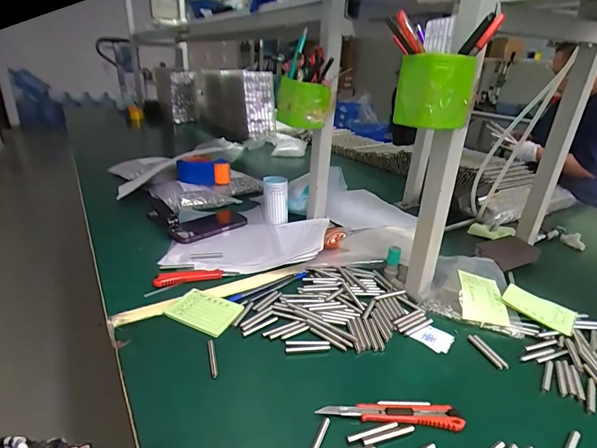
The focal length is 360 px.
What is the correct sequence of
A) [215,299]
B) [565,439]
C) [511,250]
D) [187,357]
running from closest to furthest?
[565,439] → [187,357] → [215,299] → [511,250]

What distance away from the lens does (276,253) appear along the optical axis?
0.708m

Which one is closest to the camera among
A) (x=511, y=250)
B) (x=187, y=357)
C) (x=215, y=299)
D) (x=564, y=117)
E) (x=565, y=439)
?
(x=565, y=439)

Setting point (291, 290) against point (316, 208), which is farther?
point (316, 208)

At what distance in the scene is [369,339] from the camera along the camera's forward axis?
50.5 cm

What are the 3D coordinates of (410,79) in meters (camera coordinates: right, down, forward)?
(0.137, -0.175, 0.442)

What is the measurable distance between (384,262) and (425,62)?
0.353 metres

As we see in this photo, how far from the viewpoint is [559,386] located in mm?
446

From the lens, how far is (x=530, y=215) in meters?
0.750

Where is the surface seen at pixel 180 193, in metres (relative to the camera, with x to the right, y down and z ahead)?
(-0.307, -0.079, 0.940)

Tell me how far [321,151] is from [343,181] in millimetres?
158

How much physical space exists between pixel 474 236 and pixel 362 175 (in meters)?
0.686

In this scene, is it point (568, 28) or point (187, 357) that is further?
point (568, 28)

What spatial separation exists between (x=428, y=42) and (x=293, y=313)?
0.414 m

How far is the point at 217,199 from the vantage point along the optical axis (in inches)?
38.16

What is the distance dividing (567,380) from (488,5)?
468mm

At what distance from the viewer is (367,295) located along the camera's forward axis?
60.6 cm

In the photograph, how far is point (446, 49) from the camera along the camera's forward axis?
45.2cm

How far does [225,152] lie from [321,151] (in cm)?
85.7

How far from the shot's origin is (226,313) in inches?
21.26

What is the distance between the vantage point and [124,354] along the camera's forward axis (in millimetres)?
469

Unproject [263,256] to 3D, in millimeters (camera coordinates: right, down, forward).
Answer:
(-69, 63, 714)
